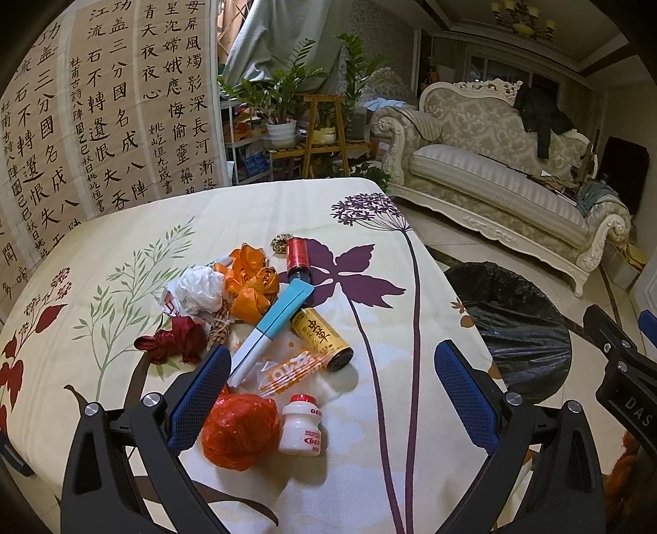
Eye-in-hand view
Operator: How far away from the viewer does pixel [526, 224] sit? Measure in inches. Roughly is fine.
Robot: Approximately 45 in
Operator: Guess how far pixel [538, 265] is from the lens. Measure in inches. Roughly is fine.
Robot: Approximately 50 in
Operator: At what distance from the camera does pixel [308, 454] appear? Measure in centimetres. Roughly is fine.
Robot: Approximately 12 cm
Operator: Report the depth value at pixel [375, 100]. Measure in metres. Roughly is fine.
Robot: Approximately 2.31 m
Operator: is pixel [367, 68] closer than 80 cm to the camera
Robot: No
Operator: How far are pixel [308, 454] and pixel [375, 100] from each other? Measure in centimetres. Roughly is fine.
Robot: Approximately 306 cm
